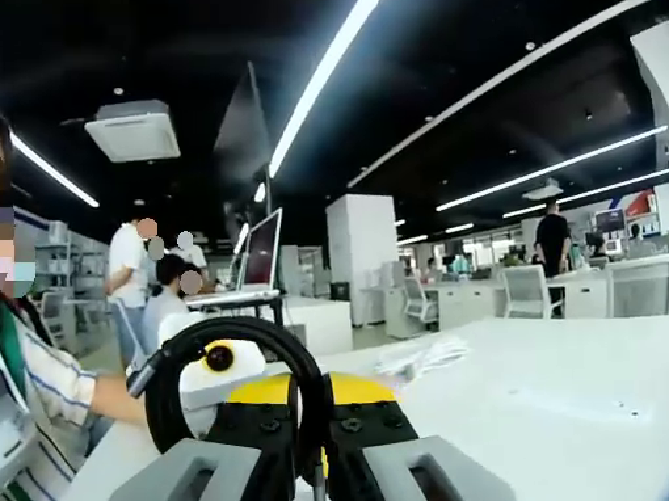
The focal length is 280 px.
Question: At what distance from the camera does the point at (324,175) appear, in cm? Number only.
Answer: 444.0

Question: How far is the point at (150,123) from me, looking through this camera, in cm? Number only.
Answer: 202.3

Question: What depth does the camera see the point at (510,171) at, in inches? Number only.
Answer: 159.9

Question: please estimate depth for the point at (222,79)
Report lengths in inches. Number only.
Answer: 77.4

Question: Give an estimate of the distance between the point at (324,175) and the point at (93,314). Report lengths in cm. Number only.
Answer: 472.8

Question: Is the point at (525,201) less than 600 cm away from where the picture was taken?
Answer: yes

